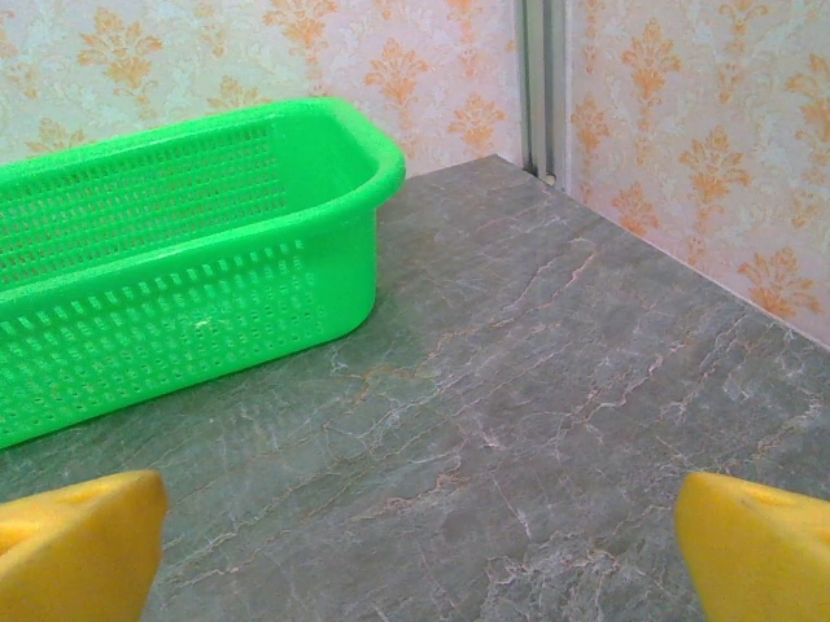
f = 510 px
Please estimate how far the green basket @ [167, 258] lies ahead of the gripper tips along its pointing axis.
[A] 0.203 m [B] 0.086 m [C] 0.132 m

C

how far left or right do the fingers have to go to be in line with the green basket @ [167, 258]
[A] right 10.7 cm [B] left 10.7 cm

B

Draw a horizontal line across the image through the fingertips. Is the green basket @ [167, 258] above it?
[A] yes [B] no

A

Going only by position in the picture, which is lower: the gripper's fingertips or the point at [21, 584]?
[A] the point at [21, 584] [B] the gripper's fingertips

A

